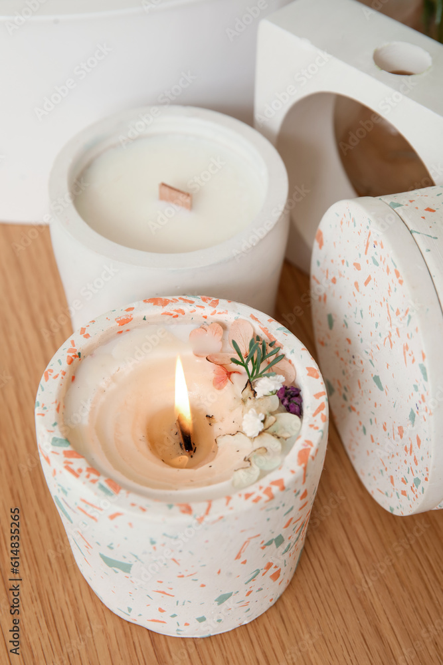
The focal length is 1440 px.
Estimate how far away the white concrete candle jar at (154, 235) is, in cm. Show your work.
Opposite edges: (50, 217), (288, 217)
Actual span ≈ 8.6 cm
Span in pixels = 288 − 50 = 238 px
Depth = focal length × actual span ÷ span in pixels = 1440 × 8.6 ÷ 238 = 52.0 cm
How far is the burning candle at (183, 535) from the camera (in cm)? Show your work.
Opposite edges: (179, 296), (179, 636)
Actual span ≈ 10.9 cm
Span in pixels = 636 − 296 = 340 px
Depth = focal length × actual span ÷ span in pixels = 1440 × 10.9 ÷ 340 = 46.2 cm
